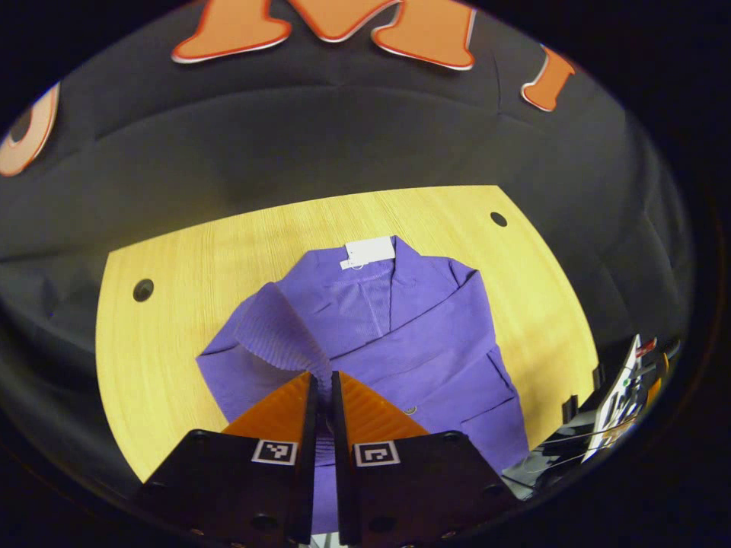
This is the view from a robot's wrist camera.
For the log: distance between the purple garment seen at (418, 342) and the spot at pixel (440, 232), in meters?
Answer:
0.276
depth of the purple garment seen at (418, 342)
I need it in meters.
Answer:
0.343
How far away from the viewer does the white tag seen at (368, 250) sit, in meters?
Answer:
0.429
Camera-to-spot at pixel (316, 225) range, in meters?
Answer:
0.465
